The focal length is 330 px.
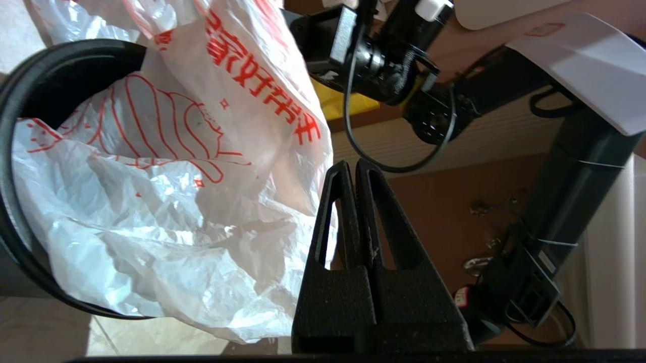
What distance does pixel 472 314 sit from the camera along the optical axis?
1.465ft

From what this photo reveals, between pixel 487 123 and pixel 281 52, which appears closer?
pixel 281 52

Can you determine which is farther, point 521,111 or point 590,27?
point 521,111

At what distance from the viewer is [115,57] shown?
29.9 cm

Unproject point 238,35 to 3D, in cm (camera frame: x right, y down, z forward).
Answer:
(-6.2, -11.0, 24.2)

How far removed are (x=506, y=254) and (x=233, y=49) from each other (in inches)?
15.52

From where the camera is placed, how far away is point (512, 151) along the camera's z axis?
2.193ft

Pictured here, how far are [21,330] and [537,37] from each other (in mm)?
677

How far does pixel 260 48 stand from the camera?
0.24 m

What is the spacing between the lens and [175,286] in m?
0.23

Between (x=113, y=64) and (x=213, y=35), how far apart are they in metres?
0.12

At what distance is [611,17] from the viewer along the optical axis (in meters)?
0.72

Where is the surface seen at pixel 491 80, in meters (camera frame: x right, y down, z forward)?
(0.181, -0.112, 0.350)

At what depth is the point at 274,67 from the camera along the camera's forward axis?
9.49 inches

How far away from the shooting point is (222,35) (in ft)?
0.81

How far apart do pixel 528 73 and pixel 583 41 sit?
0.05m
